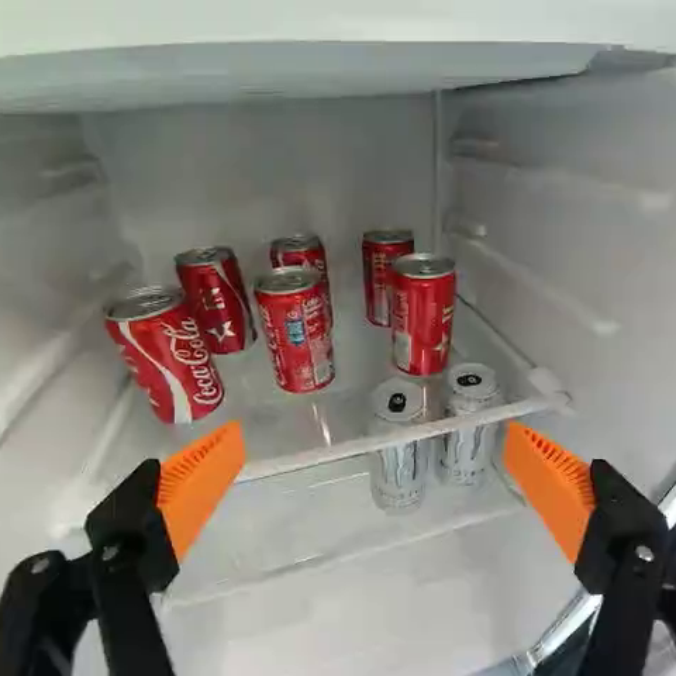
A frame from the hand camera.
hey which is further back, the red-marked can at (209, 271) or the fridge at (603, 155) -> the red-marked can
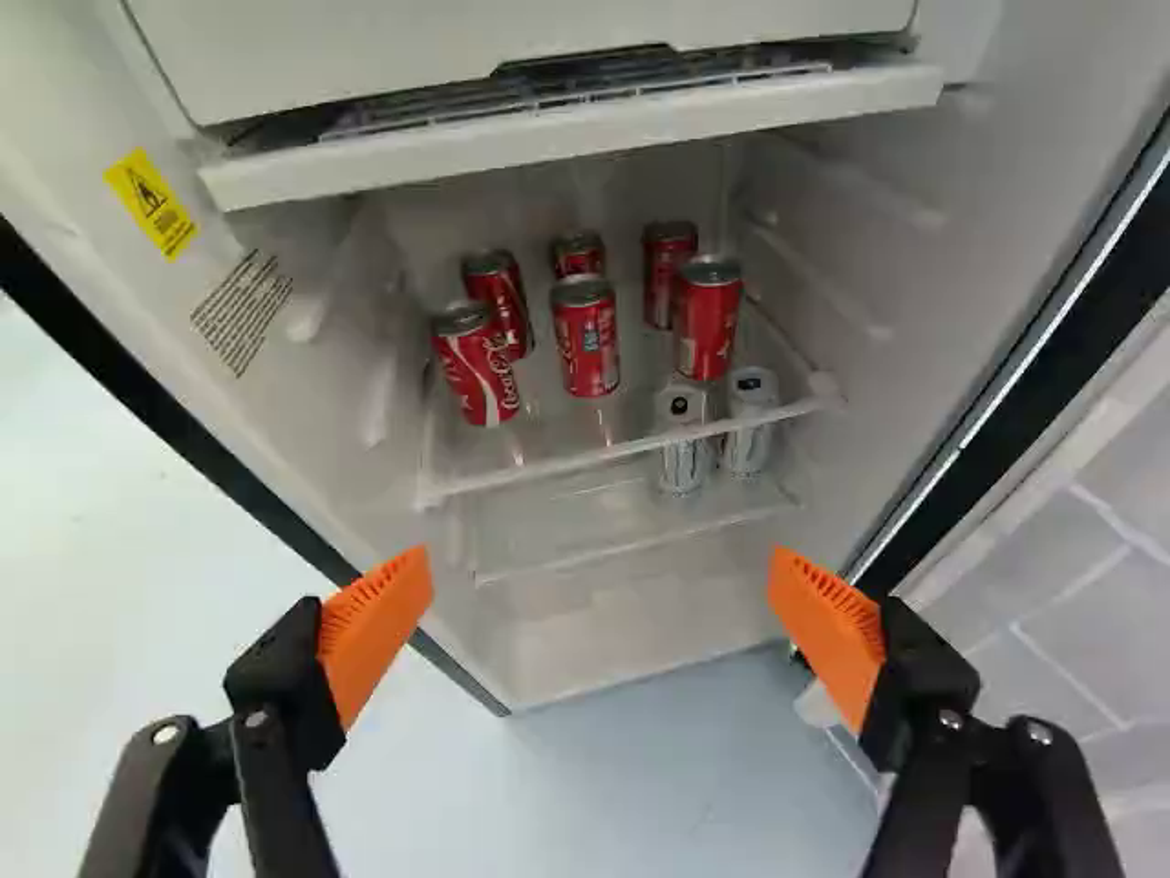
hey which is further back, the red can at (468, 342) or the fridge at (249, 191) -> the red can
